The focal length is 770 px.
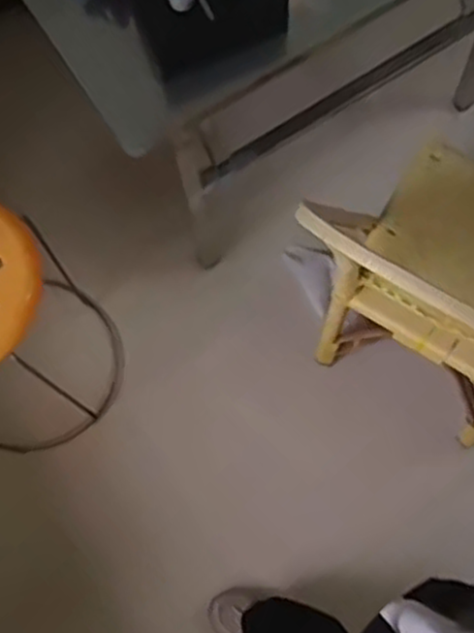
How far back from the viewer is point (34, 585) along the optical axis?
1.497 m

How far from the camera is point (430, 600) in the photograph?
2.020ft

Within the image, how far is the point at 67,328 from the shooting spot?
1.421 metres

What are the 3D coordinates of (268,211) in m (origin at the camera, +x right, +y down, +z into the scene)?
(0.061, -0.196, 1.469)

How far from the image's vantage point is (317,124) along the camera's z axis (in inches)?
57.19

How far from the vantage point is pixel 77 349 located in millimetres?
1418

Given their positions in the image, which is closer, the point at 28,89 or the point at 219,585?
the point at 219,585

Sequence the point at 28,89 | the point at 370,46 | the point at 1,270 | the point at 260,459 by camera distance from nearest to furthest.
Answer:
the point at 1,270 < the point at 370,46 < the point at 260,459 < the point at 28,89

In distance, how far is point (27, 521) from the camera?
153.2 centimetres

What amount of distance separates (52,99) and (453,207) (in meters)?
0.921

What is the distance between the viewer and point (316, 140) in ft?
4.805

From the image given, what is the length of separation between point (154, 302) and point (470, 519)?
718mm

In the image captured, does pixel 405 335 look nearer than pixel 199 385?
Yes

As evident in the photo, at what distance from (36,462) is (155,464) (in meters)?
0.222

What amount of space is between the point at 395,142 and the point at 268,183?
0.844ft

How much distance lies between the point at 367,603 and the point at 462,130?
36.53 inches

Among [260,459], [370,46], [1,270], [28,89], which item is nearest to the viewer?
[1,270]

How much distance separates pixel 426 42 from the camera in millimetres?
1366

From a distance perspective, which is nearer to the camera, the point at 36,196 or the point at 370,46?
the point at 370,46

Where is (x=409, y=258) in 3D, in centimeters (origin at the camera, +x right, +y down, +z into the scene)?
(25.4, -8.5, 113.3)

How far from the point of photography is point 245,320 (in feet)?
4.772

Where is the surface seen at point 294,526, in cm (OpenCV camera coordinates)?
(11.1, 41.0, 148.0)

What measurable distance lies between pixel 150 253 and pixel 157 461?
15.78 inches
